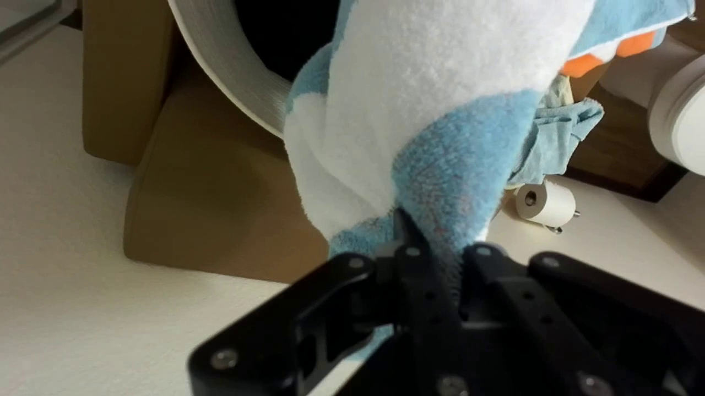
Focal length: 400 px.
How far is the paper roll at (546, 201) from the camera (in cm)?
109.5
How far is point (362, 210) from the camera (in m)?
0.165
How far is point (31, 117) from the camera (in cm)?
69.3
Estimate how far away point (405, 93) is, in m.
0.139
